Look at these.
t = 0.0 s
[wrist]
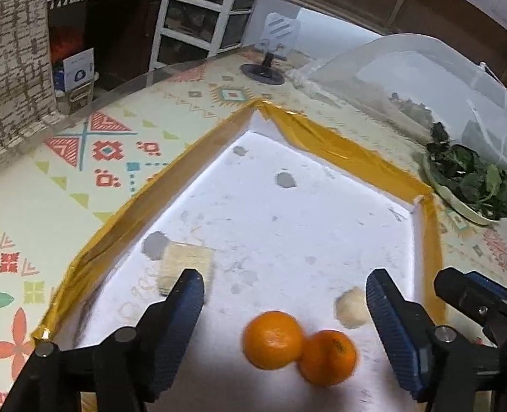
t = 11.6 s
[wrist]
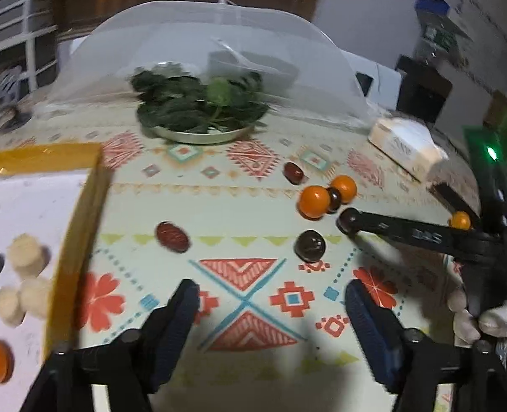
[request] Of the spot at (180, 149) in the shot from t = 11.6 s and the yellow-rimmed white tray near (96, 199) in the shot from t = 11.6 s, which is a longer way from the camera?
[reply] the spot at (180, 149) in the shot from t = 11.6 s
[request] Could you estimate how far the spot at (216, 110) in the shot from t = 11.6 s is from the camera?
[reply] 33.5 cm
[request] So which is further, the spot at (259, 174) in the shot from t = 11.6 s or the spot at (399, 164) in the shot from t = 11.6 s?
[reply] the spot at (399, 164) in the shot from t = 11.6 s
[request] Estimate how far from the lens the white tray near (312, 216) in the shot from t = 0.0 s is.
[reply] 27.3 cm
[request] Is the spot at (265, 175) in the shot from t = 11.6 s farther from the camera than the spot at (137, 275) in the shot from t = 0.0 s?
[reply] yes
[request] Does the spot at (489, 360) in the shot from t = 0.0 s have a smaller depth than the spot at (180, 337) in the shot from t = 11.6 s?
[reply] yes
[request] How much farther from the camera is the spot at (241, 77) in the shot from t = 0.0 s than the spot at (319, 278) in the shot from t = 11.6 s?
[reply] 24.1 cm
